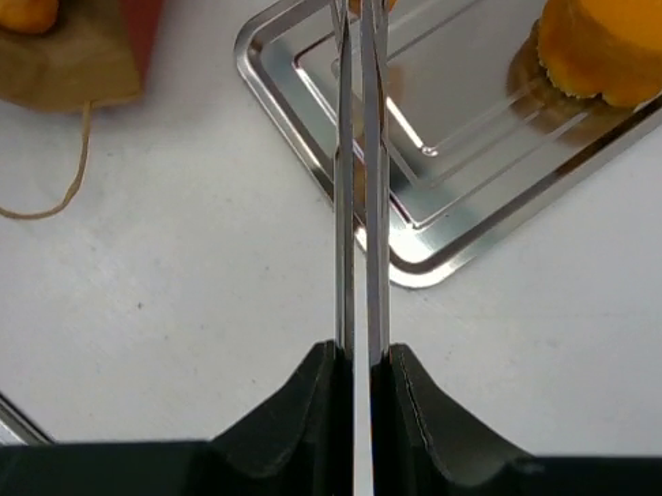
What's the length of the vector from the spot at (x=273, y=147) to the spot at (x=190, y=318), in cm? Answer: 14.7
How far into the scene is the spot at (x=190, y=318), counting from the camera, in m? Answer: 0.415
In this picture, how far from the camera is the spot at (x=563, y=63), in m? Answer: 0.399
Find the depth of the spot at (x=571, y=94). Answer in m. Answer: 0.416
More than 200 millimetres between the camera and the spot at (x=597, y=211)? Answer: Yes
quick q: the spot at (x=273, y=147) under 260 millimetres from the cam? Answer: No
